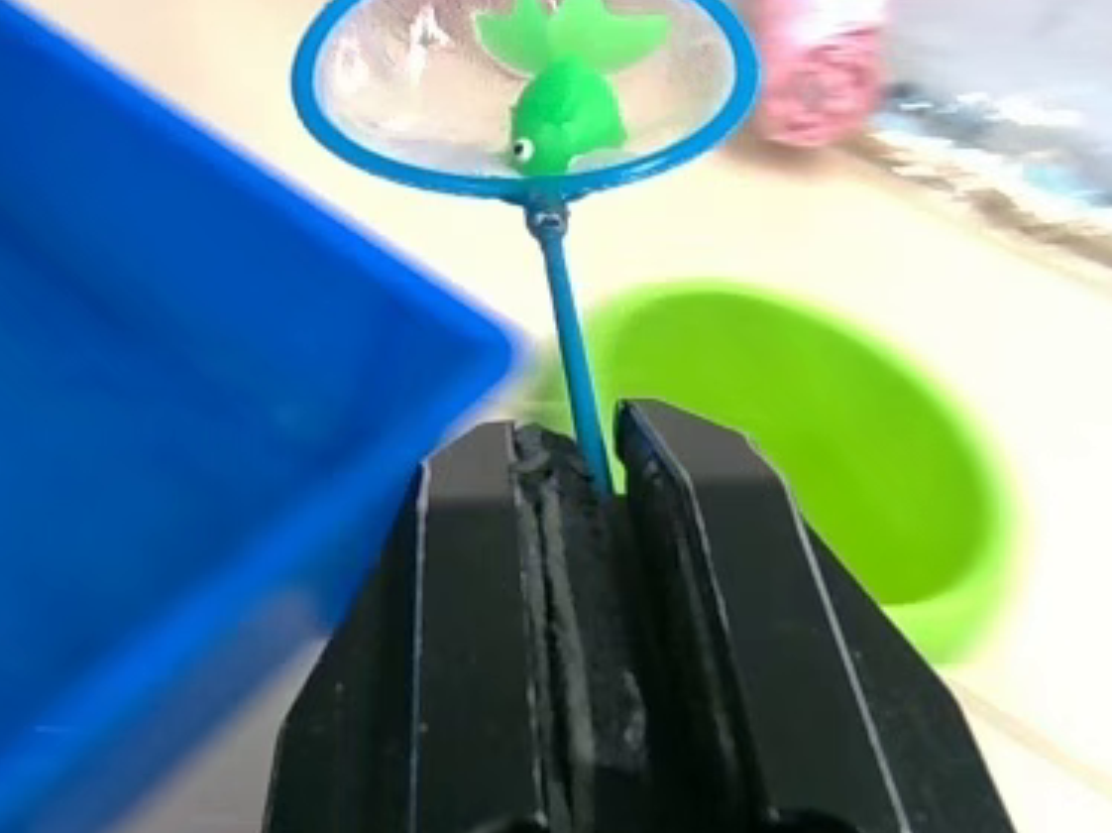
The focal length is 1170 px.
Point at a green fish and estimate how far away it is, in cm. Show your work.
Position in the image: (566, 117)
Edge pixels: (524, 74), (668, 37)
Apparent size = √((668 − 524)² + (74 − 37)²) = 149 px
True size ≈ 2.2 cm
Distance from the camera = focal length × true size ÷ apparent size = 1170 × 2.2 ÷ 149 = 17.3 cm
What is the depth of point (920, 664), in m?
0.065
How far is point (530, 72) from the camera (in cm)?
17.4
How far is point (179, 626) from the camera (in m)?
0.200
